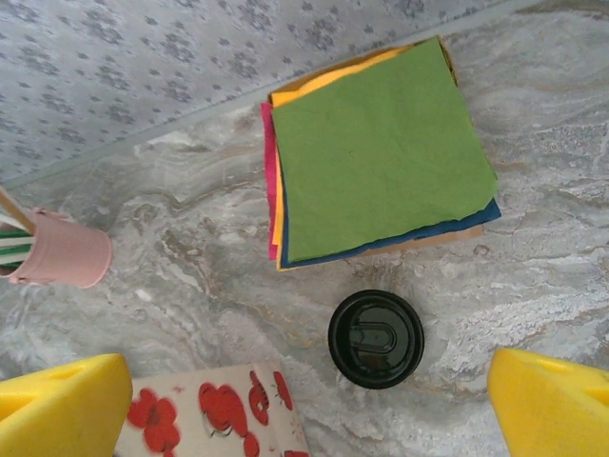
Operator: What is the true 3D distance from point (290, 384) to the separate glossy black lid at (376, 338)? Report lengths in centimeters. Just the number.
Robot: 11.4
Operator: Please tell me the depth of point (290, 384) as seen from the camera. Report lengths in centimeters. Just the number.
Robot: 40.3
Operator: At what distance from the camera does the separate glossy black lid at (376, 338) appear? Report lengths in centimeters. Just the number.
Robot: 36.0
Operator: What is the distance between the camera and point (522, 308)? Report lengths in centimeters. Just the number.
Robot: 33.6
Operator: At what distance from the camera does point (219, 364) appear? Report lengths in centimeters. Just the number.
Robot: 44.3
Operator: Estimate the depth separation of point (47, 348) relative to point (533, 417). Report lengths in centimeters. Just the number.
Robot: 49.0
Operator: Please determine whether point (349, 127) is closer to the camera than point (437, 230). True or false?
Robot: False
Operator: Point (533, 417) to point (219, 364), how far? Report lengths in centimeters. Just the number.
Robot: 41.5
